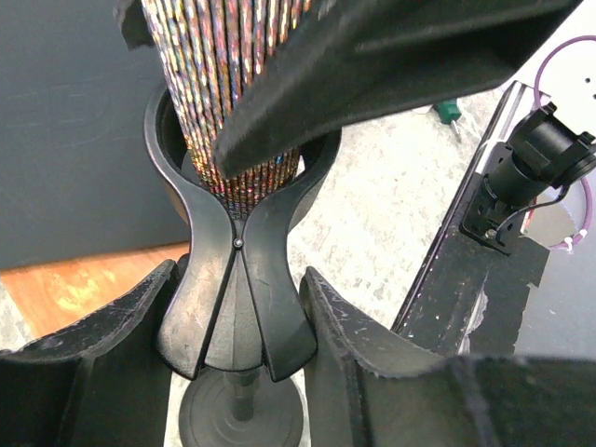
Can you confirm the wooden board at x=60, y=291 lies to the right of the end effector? No.
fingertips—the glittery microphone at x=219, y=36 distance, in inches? 3.7 inches.
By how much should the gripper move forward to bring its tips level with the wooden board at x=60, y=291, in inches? 4.5 inches.
